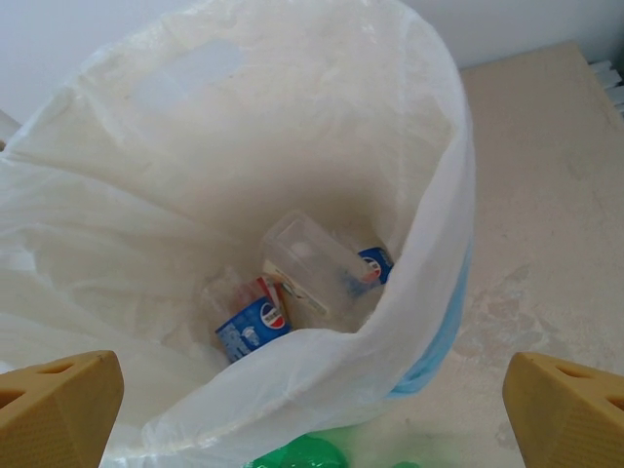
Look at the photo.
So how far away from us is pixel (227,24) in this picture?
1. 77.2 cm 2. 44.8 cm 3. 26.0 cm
3.
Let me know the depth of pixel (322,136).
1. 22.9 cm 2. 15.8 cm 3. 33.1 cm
3.
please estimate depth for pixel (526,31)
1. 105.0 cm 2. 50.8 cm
2.
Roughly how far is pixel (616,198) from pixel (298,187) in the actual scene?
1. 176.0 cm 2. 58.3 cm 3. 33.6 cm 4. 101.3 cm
3.
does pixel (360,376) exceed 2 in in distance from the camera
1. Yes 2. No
1.
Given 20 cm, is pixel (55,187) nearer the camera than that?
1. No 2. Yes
1.
